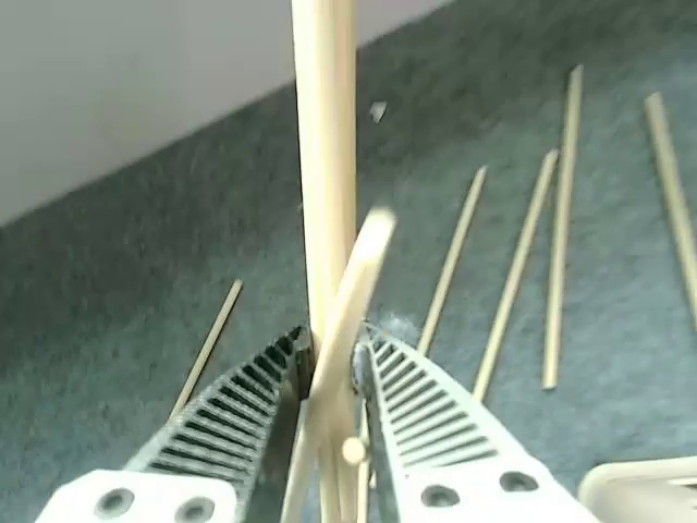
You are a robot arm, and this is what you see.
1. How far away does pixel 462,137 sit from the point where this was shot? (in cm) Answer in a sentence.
The camera is separated from pixel 462,137 by 38.7 cm.
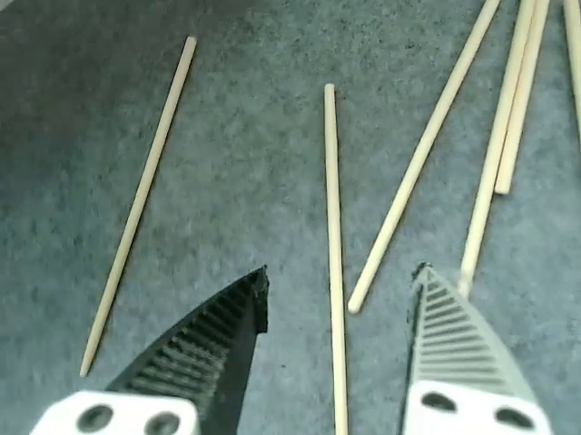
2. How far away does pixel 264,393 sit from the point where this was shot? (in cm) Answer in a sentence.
The camera is separated from pixel 264,393 by 19.0 cm.
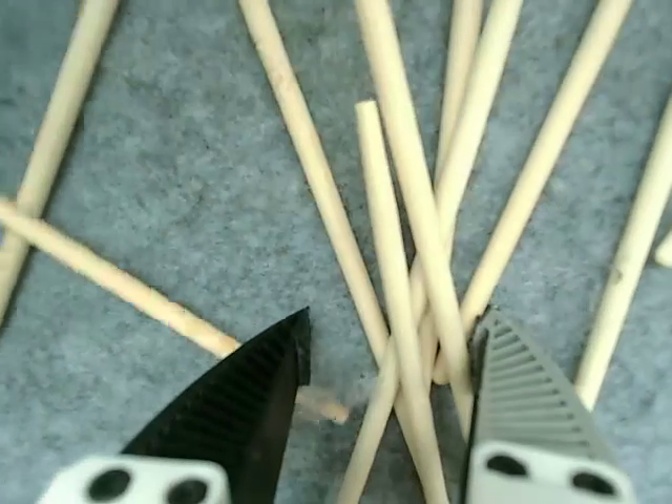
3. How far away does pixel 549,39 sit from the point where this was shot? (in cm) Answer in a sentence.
The camera is separated from pixel 549,39 by 11.5 cm.
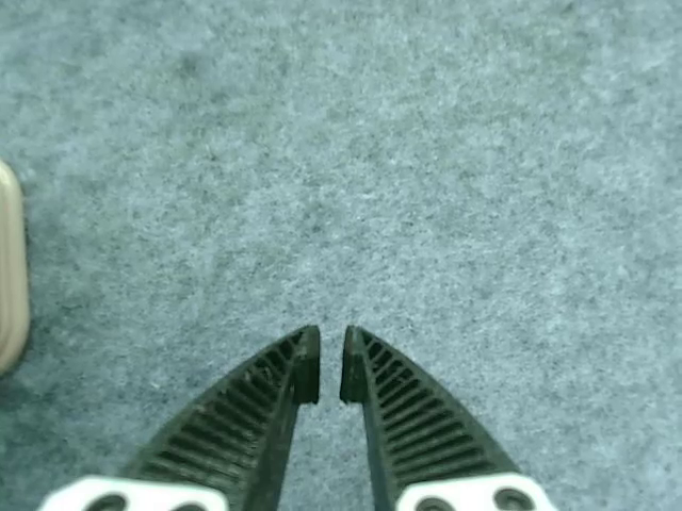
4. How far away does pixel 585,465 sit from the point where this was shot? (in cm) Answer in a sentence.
The camera is separated from pixel 585,465 by 21.1 cm.
